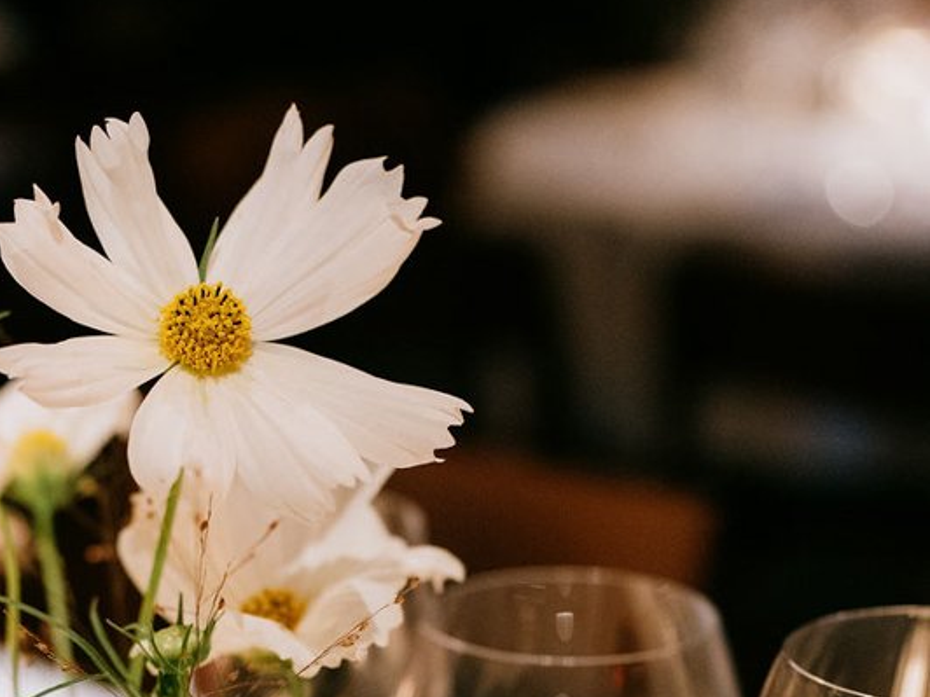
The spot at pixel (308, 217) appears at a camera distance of 56.1 centimeters.
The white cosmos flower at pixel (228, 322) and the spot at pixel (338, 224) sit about 2.5 centimeters from each other.
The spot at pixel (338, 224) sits 56.0 centimeters from the camera.
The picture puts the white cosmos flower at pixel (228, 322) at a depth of 56.8 centimeters.
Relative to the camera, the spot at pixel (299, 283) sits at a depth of 56.4 centimeters.
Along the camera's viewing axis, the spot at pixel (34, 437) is 75.2 centimeters out.
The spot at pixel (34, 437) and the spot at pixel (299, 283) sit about 19.5 centimeters from each other.
